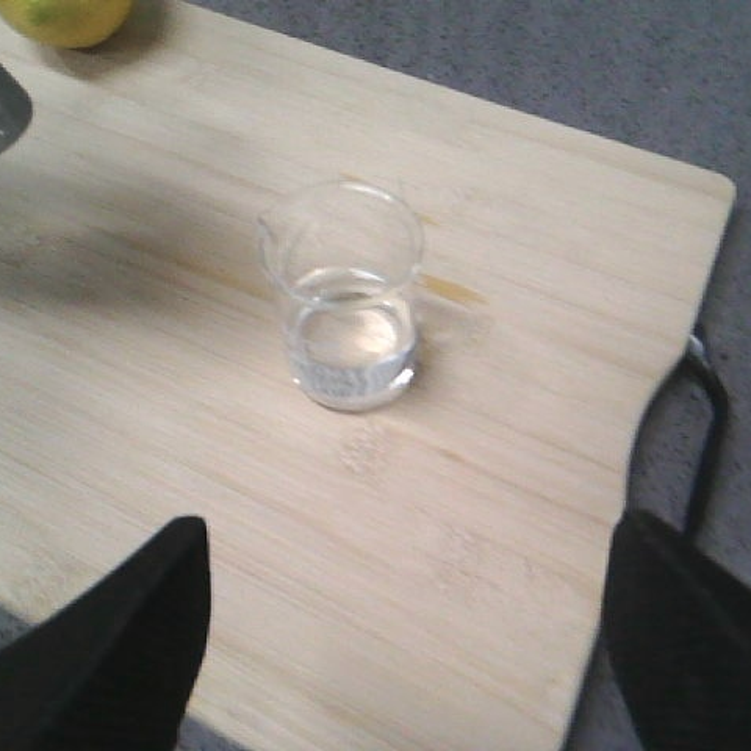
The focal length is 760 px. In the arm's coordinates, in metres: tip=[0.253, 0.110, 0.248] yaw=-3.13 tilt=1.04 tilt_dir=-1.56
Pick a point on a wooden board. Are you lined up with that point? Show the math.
Wooden board: pixel (409, 551)
Where the gripper would land if lowered vertically: (430, 740)
Offset right in the image ≈ -0.004 m
Offset up in the image ≈ 0.051 m
Image right, in the arm's axes = (cos(yaw), sin(yaw)) = (cos(-3.13), sin(-3.13)) = (-1.000, -0.012)
Image up, in the arm's axes = (-sin(yaw), cos(yaw)) = (0.012, -1.000)
Move = offset right × image right + offset up × image up = -0.004 × (-1.000, -0.012) + 0.051 × (0.012, -1.000) = (0.005, -0.051) m
Goal = tip + move = (0.253, 0.110) + (0.005, -0.051) = (0.258, 0.059) m
Distance to move = √(0.005² + (-0.051)²) = 0.051 m
Lined up (within 0.02 m)? 0.051 ≥ 0.02, so no
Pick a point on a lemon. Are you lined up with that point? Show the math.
Lemon: pixel (72, 24)
Where the gripper would land if lowered vertically: (430, 740)
Offset right in the image ≈ -0.148 m
Offset up in the image ≈ 0.288 m
Image right, in the arm's axes = (cos(yaw), sin(yaw)) = (cos(-3.13), sin(-3.13)) = (-1.000, -0.012)
Image up, in the arm's axes = (-sin(yaw), cos(yaw)) = (0.012, -1.000)
Move = offset right × image right + offset up × image up = -0.148 × (-1.000, -0.012) + 0.288 × (0.012, -1.000) = (0.151, -0.286) m
Goal = tip + move = (0.253, 0.110) + (0.151, -0.286) = (0.404, -0.176) m
Distance to move = √(0.151² + (-0.286)²) = 0.323 m
Lined up (within 0.02 m)? 0.323 ≥ 0.02, so no
